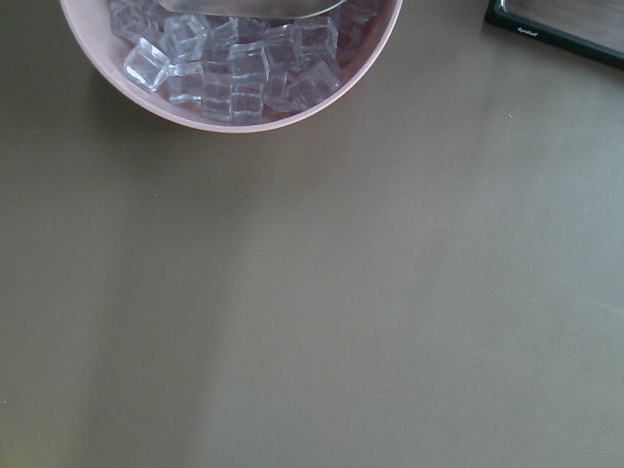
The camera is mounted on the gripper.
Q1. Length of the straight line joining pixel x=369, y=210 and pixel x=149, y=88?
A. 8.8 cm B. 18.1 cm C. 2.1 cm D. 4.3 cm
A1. B. 18.1 cm

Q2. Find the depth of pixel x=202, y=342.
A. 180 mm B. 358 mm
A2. B. 358 mm

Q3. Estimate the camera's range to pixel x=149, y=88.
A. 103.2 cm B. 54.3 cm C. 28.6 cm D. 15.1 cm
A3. C. 28.6 cm

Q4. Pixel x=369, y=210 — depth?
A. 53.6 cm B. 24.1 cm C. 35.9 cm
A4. C. 35.9 cm

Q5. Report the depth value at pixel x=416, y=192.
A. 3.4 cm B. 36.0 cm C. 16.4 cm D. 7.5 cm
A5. B. 36.0 cm

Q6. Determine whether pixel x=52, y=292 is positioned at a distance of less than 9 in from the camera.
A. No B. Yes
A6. A. No

